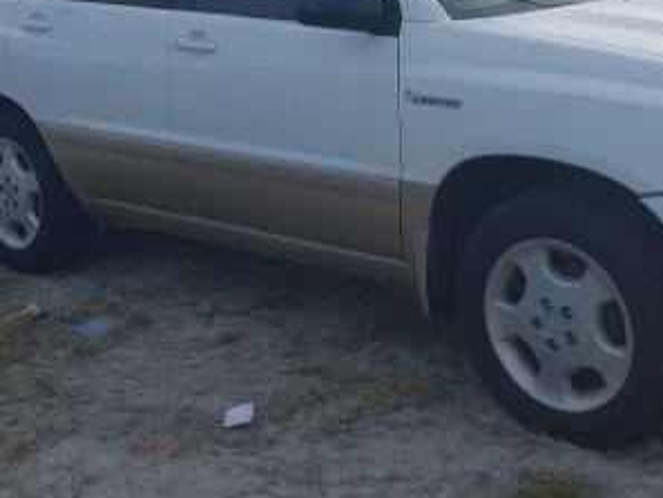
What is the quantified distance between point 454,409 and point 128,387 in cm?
120

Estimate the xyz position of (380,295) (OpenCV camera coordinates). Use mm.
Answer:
(207, 195, 5506)

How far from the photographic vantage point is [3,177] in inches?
238

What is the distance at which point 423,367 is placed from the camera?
186 inches

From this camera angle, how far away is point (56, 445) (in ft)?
14.1

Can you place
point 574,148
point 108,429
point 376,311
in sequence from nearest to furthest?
point 574,148, point 108,429, point 376,311

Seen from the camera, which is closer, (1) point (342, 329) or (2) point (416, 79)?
(2) point (416, 79)

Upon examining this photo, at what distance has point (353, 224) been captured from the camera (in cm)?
450

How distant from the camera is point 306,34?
14.7 ft

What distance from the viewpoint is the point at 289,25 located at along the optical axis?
457cm

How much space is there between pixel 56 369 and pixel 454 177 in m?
1.78

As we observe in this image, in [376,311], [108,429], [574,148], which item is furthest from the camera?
[376,311]

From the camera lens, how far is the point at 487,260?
4.03 m

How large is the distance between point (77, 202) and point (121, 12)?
980 millimetres

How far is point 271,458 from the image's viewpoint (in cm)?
410

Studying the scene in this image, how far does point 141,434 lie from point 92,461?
0.76 ft

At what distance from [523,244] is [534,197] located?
150 millimetres

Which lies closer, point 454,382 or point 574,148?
point 574,148

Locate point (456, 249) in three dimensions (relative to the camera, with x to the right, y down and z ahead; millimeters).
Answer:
(412, 0, 4315)

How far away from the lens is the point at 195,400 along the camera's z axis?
4.60 m

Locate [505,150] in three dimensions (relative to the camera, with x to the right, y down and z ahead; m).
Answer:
(0.52, -0.29, 3.90)

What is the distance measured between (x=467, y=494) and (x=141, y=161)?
2145 millimetres

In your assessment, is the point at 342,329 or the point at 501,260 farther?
the point at 342,329
